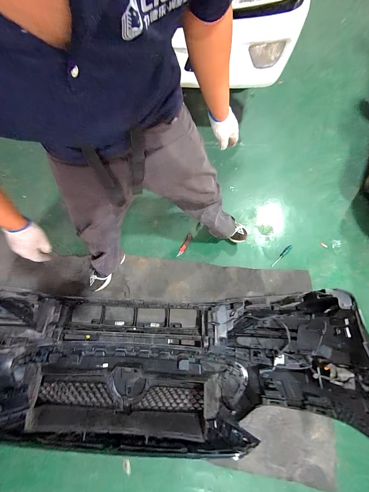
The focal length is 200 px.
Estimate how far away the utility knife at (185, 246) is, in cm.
125.9
